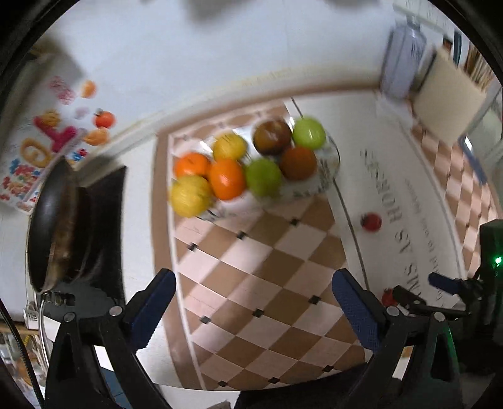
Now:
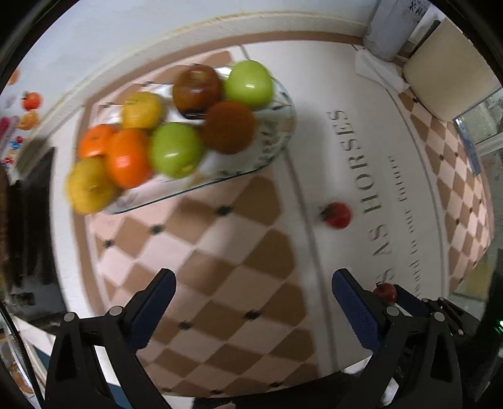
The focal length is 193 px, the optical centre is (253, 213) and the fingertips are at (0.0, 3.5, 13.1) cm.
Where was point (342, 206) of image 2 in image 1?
[375, 216]
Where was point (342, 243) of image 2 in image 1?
[376, 243]
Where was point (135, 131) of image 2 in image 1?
[233, 161]
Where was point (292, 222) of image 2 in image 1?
[341, 229]
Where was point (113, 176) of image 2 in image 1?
[216, 190]
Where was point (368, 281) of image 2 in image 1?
[399, 272]
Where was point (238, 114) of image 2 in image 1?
[307, 155]
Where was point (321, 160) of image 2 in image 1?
[358, 185]
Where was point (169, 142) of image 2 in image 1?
[262, 171]
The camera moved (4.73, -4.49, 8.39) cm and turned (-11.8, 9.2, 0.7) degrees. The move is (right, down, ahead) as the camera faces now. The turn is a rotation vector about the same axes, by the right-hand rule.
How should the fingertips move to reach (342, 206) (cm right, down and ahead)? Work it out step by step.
In image 1: (375, 216)
Lens distortion: noticeable, but triangulation still works here
Without the rotation = (375, 216) rotated by (11.8, -9.2, -0.7) degrees = (337, 176)
Parallax in y = 176 - 206 = -30 px
Pixels from centre = 176 - 213 = -37 px
Depth = (focal length * move down - pixels from centre * move ahead) / parallax = (193 * (-4.49) - (-37) * 8.39) / (-30) = (-866.57 - (-310.43)) / (-30) = -556.14 / (-30) = 18.5 cm
Right of the camera: about 9.3 cm
Down from the camera: about -0.8 cm
From the fingertips = (right, down, depth) - fingertips = (9.3, -0.8, 18.5) - (0.0, 3.5, 13.1) = (9.3, -4.3, 5.4) cm
Between the fingers? no
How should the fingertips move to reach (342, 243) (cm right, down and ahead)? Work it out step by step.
In image 1: (376, 243)
Lens distortion: too large to triangulate
Estimated depth: about 20.1 cm
Right of the camera: about 10.2 cm
Down from the camera: about 3.4 cm
From the fingertips = (right, down, depth) - fingertips = (10.2, 3.4, 20.1) - (0.0, 3.5, 13.1) = (10.2, -0.1, 7.0) cm
Between the fingers? no
